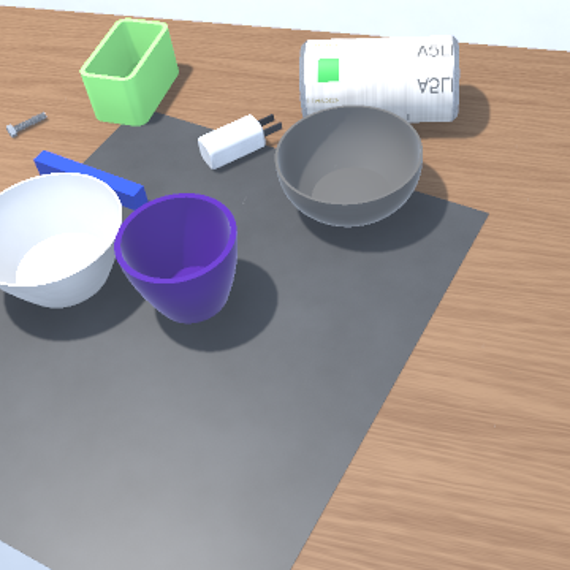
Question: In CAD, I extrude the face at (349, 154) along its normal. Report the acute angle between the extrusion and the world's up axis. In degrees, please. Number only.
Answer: 44

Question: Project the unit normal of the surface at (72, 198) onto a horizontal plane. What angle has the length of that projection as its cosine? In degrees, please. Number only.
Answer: 23

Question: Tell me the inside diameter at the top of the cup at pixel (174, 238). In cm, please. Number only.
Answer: 7

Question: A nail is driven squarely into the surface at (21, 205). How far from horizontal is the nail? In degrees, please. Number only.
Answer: 21

